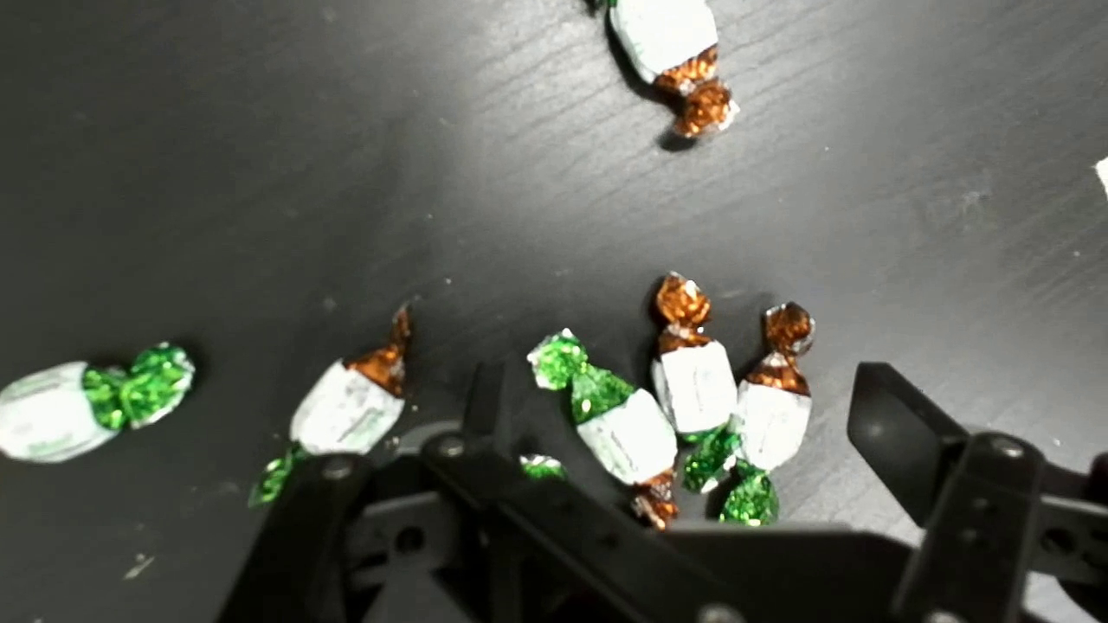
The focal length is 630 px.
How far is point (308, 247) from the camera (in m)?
0.163
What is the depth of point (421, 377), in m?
0.169
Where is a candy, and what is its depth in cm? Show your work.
Location: (74, 403)
Endpoints: (81, 361), (108, 439)
Span in pixels = √((108 - 81)² + (439 - 361)²) = 83 px
Actual span ≈ 2.0 cm
Distance from the camera = focal length · actual span / span in pixels = 630 · 2.0 / 83 = 15.2 cm
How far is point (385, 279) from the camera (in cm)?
16.6
